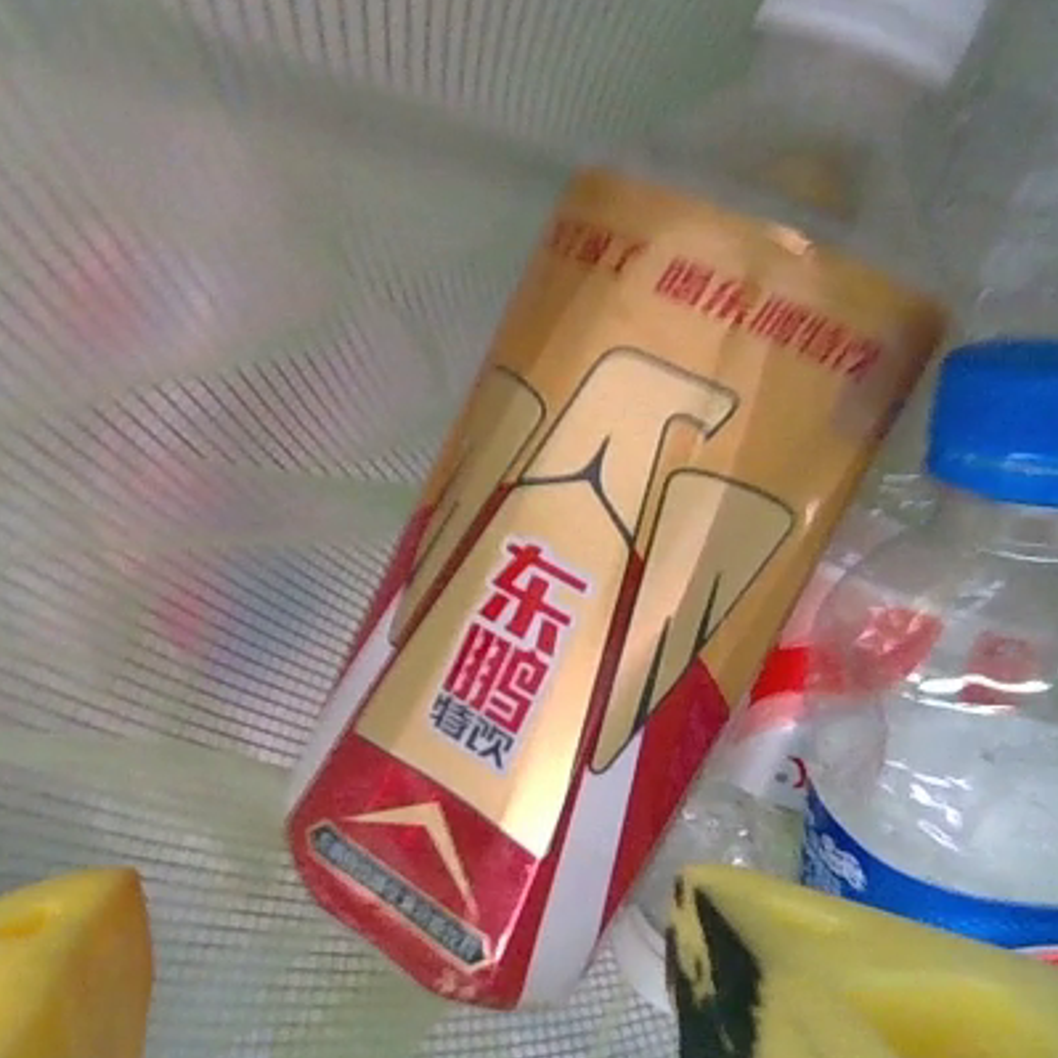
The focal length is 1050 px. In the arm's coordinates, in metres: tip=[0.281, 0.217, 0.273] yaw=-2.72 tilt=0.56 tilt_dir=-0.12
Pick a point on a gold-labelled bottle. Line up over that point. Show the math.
Gold-labelled bottle: pixel (600, 579)
Where the gripper would land: (647, 670)
Error right in the picture ≈ -0.007 m
Error up in the picture ≈ 0.014 m
Picture right, in the arm's axes = (cos(yaw), sin(yaw)) = (cos(-2.72), sin(-2.72)) = (-0.912, -0.409)
Picture up, in the arm's axes = (-sin(yaw), cos(yaw)) = (0.409, -0.912)
Move = error right × picture right + error up × picture up = -0.007 × (-0.912, -0.409) + 0.014 × (0.409, -0.912) = (0.012, -0.010) m
Goal = tip + move = (0.281, 0.217) + (0.012, -0.010) = (0.293, 0.207) m
Length of the move = √(0.012² + (-0.010)²) = 0.016 m
Lined up before moving (within 0.02 m)? 0.016 < 0.02, so yes
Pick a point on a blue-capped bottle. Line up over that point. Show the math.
Blue-capped bottle: pixel (1038, 688)
Where the gripper would land: (647, 670)
Error right in the picture ≈ 0.053 m
Error up in the picture ≈ 0.001 m
Picture right, in the arm's axes = (cos(yaw), sin(yaw)) = (cos(-2.72), sin(-2.72)) = (-0.912, -0.409)
Picture up, in the arm's axes = (-sin(yaw), cos(yaw)) = (0.409, -0.912)
Move = error right × picture right + error up × picture up = 0.053 × (-0.912, -0.409) + 0.001 × (0.409, -0.912) = (-0.048, -0.023) m
Goal = tip + move = (0.281, 0.217) + (-0.048, -0.023) = (0.233, 0.194) m
Length of the move = √((-0.048)² + (-0.023)²) = 0.053 m
Lined up before moving (within 0.02 m)? 0.053 ≥ 0.02, so no
